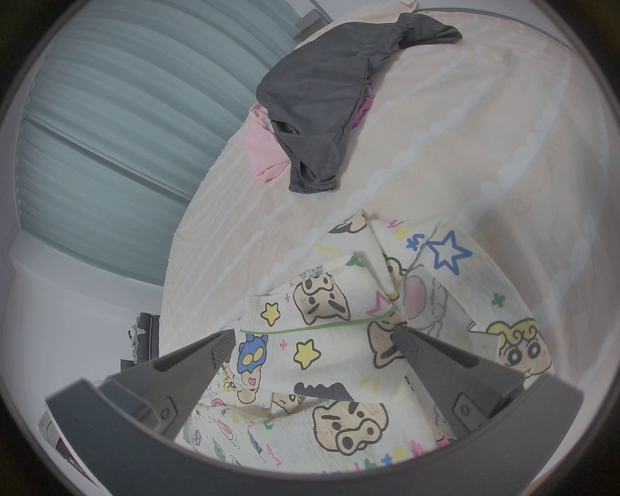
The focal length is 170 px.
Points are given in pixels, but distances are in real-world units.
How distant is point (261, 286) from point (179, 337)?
41.5cm

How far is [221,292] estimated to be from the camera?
0.262m

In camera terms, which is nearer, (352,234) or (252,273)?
(352,234)

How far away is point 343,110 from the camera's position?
0.161 metres

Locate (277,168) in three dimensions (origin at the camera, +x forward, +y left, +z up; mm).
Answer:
(260, 52, 135)

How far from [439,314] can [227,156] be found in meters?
0.880

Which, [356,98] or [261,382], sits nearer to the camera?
[261,382]

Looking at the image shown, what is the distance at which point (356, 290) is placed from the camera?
0.106 metres

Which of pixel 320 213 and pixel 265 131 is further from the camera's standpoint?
pixel 265 131

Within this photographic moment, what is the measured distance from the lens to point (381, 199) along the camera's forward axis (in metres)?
0.133

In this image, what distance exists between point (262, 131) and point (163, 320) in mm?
907

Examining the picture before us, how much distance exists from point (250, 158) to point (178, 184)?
1.442 m

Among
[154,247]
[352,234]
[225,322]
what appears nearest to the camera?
[352,234]

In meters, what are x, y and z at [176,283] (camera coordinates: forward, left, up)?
(0.552, 0.523, -0.137)

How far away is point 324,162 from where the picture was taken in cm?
17.0

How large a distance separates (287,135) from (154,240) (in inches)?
82.96

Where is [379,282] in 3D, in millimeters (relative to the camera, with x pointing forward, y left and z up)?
(104, -47, -22)

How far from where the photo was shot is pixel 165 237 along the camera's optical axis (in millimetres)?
1492

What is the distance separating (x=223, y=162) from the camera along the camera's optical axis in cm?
68.2

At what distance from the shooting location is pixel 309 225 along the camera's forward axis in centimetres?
17.9

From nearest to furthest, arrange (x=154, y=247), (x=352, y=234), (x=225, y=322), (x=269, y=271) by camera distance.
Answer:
(x=352, y=234)
(x=269, y=271)
(x=225, y=322)
(x=154, y=247)

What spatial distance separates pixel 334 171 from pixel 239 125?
53.20 inches

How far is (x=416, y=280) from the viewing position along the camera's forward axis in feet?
0.319
